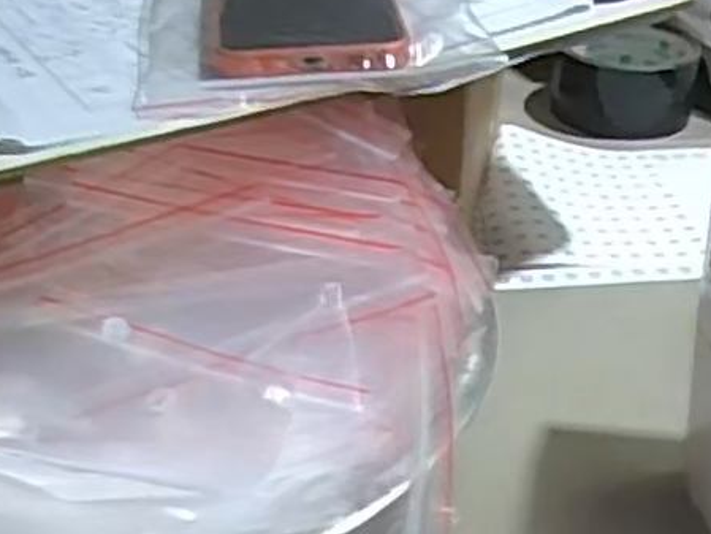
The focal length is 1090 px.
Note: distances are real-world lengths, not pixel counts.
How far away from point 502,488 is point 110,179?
19.2 cm

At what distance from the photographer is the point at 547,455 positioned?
1.403ft

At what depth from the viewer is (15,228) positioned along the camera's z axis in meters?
0.427

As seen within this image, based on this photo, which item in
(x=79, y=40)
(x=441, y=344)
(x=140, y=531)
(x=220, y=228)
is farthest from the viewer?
(x=79, y=40)

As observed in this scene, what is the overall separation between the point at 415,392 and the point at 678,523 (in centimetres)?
13.7

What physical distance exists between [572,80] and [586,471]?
0.330 meters

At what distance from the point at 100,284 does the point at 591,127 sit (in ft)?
1.251

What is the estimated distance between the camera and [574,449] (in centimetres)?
43.3

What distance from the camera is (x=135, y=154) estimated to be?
1.396 feet

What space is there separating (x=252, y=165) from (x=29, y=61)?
10.0cm

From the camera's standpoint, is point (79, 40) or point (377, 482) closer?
point (377, 482)

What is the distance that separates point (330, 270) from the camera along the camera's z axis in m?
0.401

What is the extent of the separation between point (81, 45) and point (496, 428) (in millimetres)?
230

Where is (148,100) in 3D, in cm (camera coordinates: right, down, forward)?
(-7.5, -6.1, 39.6)

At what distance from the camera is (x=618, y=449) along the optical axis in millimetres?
436

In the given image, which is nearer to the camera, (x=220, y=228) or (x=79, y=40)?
(x=220, y=228)

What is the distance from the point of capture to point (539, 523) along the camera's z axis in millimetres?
408

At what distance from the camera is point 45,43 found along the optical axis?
0.446 meters

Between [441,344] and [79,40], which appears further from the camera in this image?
[79,40]

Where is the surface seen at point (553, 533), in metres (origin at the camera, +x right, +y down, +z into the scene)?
(0.074, 0.099, 0.407)

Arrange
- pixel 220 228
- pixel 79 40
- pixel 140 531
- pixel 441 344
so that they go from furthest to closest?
pixel 79 40 > pixel 220 228 > pixel 441 344 > pixel 140 531

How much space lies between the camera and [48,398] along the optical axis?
395 millimetres

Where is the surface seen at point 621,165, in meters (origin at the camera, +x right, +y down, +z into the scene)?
(0.157, -0.060, 0.633)
